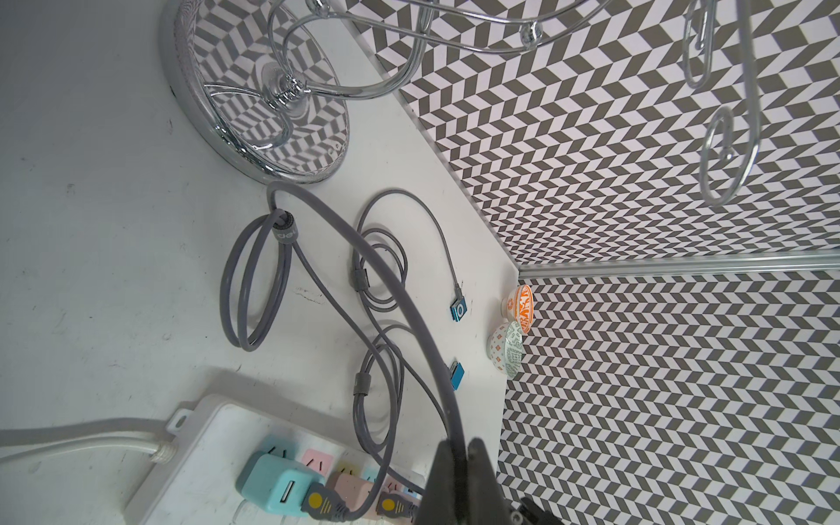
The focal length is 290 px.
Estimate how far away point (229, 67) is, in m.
0.23
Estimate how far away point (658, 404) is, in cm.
67.1
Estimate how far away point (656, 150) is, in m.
0.44
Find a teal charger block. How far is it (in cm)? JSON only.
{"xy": [275, 480], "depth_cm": 21.1}
